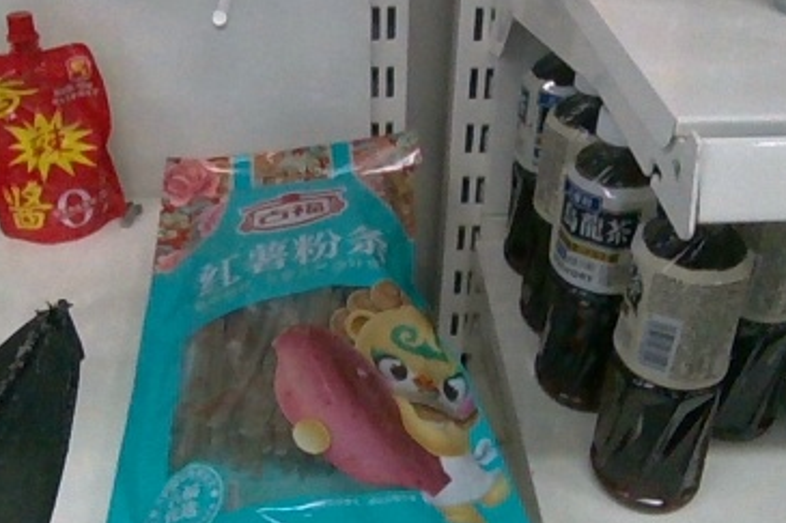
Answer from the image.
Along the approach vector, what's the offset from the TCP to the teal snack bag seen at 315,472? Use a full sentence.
The teal snack bag seen at 315,472 lies ahead of the gripper tips, along the gripper axis, by 20.0 cm.
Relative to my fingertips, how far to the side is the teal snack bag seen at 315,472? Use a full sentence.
To be in line with the teal snack bag seen at 315,472, the fingertips should slide 2.3 cm left.
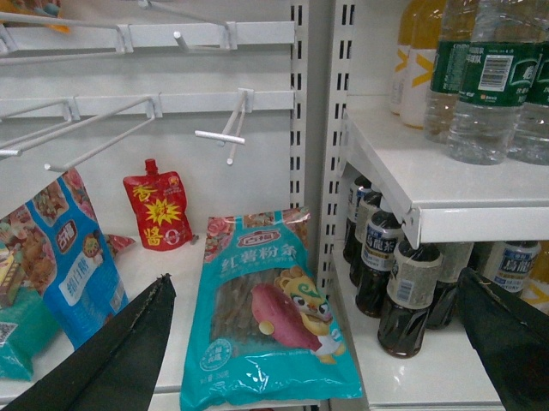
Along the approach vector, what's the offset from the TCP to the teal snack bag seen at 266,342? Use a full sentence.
The teal snack bag seen at 266,342 lies ahead of the gripper tips, along the gripper axis, by 20.0 cm.
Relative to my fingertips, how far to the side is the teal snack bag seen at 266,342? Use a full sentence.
To be in line with the teal snack bag seen at 266,342, the fingertips should slide 2.5 cm left.
